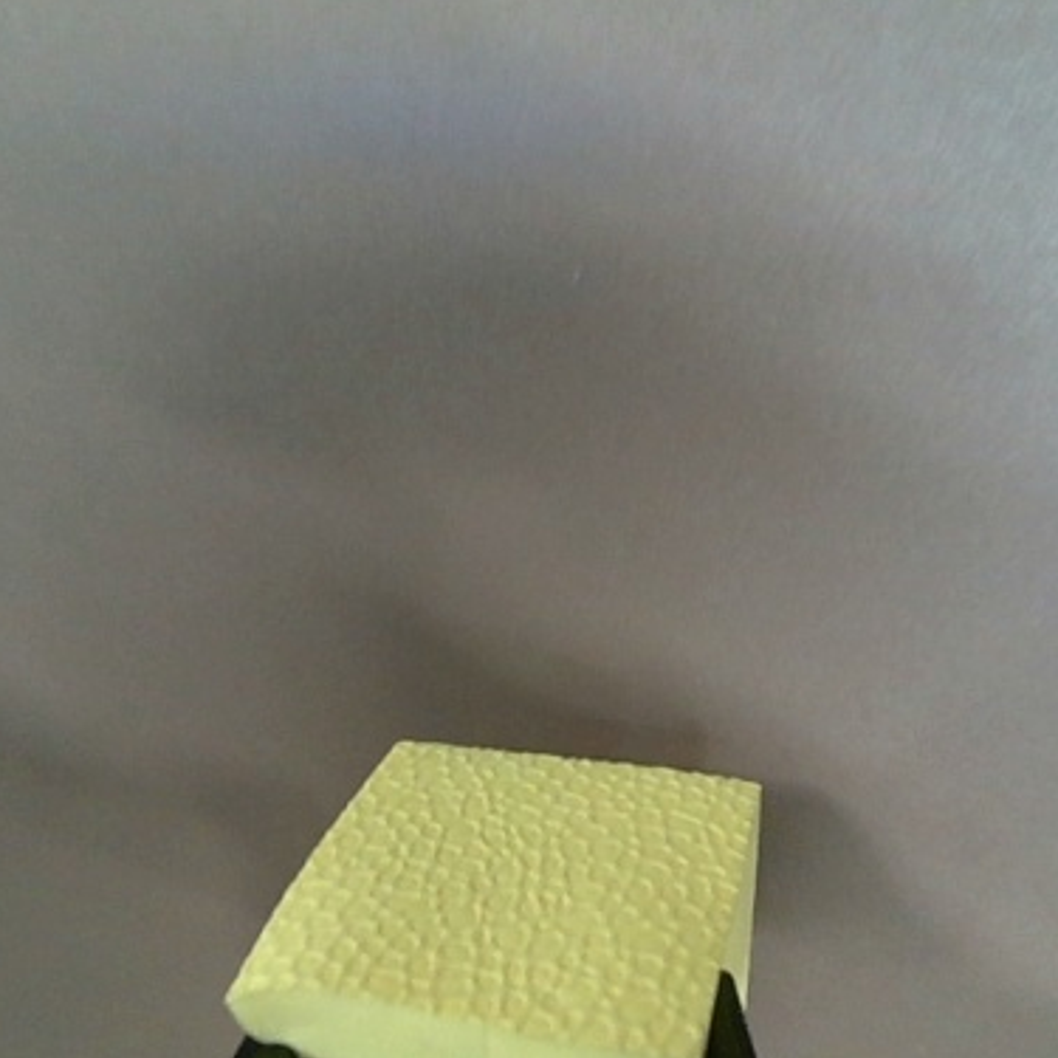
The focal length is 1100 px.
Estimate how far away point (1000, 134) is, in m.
0.148
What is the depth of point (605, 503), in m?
0.177
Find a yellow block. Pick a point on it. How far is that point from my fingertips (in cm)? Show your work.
Where the fingertips would meet: at (506, 1019), depth ≈ 16.4 cm
Yellow block: at (489, 963), depth ≈ 12.9 cm
Forward = object depth − fingertip depth = 12.9 − 16.4 = -3.5 cm
Right of the fingertips ≈ 0.0 cm
Down from the fingertips ≈ -1.9 cm
Straight-line distance = √(forward² + right² + down²) = √((-3.5)² + 0.0² + (-1.9)²) = 4.0 cm
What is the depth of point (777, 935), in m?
0.195
